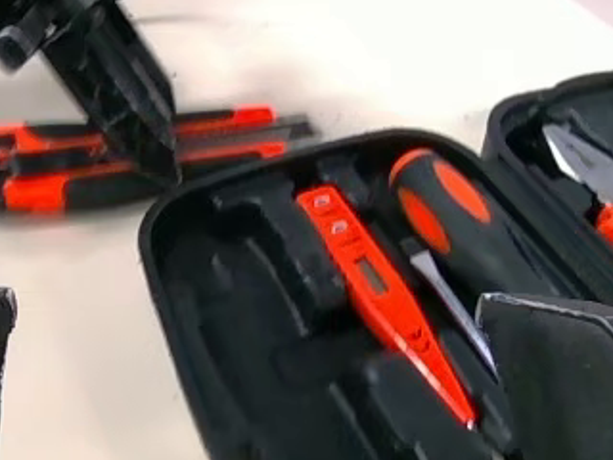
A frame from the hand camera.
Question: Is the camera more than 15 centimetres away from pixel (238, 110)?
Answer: Yep

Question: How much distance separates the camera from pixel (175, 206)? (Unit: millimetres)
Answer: 248 millimetres

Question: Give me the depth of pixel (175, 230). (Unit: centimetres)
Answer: 25.0 centimetres

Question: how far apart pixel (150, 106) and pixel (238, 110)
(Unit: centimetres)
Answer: 5.6 centimetres

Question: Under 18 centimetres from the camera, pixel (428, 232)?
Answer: Nope

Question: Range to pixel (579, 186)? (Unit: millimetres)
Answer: 284 millimetres

